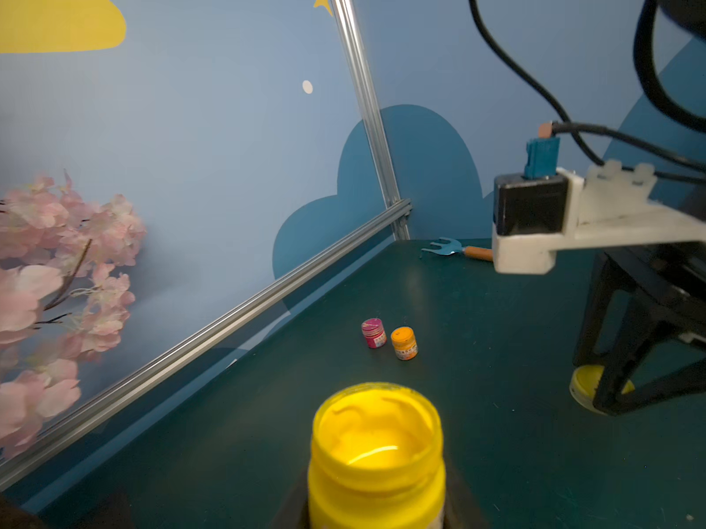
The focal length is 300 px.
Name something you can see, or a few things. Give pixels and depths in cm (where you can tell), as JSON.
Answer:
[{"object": "lid", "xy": [587, 386], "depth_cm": 19.0}, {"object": "open yellow paint jar", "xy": [376, 453]}]

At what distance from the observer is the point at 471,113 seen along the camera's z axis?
60.2cm

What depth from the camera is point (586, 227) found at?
138 millimetres

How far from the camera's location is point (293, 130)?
0.62 meters

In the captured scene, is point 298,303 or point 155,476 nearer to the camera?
point 155,476

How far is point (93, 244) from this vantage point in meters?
0.36

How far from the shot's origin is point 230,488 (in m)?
0.32

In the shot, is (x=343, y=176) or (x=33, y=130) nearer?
(x=33, y=130)

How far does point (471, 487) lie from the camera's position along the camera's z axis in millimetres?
237

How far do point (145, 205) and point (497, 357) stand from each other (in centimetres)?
53.5

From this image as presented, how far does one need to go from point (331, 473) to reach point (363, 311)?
1.603 feet

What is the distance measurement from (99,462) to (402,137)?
791mm

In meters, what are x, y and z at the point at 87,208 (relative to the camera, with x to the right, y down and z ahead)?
(-0.316, -0.062, 0.388)

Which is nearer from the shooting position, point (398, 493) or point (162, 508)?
point (398, 493)

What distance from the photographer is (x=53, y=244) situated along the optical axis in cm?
34.9

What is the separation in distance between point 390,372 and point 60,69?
53.3cm

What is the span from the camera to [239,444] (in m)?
0.37

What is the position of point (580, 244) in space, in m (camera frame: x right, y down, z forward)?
(0.110, -0.009, 0.136)
